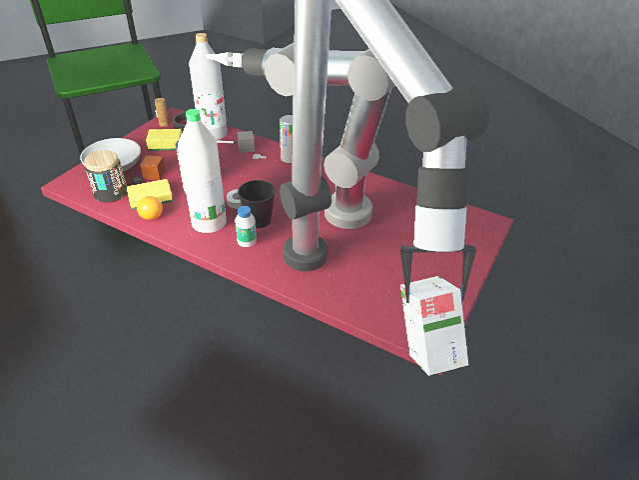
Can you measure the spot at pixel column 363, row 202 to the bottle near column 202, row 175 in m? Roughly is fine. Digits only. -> 0.4
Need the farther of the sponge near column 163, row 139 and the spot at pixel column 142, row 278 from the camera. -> spot at pixel column 142, row 278
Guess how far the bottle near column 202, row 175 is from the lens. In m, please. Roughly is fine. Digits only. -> 1.3
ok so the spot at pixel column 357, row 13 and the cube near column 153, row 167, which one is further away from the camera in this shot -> cube near column 153, row 167
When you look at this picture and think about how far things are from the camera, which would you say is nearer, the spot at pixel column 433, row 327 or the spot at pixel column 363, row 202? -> spot at pixel column 433, row 327
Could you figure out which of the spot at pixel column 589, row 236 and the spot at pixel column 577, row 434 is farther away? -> spot at pixel column 589, row 236
